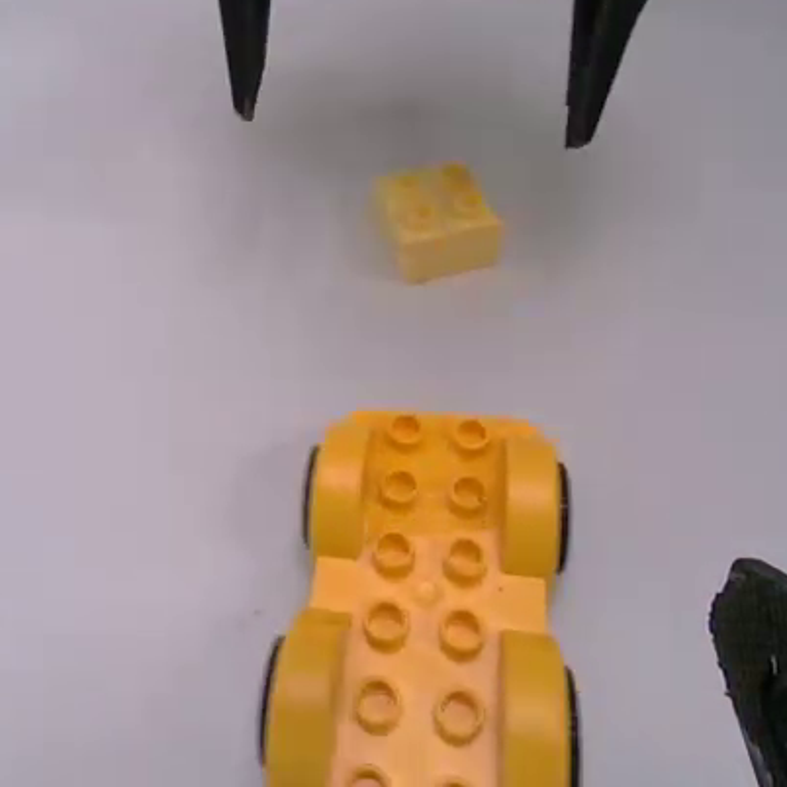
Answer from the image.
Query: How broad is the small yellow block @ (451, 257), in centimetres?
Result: Approx. 3.5 centimetres.
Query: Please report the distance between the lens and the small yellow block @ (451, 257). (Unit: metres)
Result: Approx. 0.251 metres.
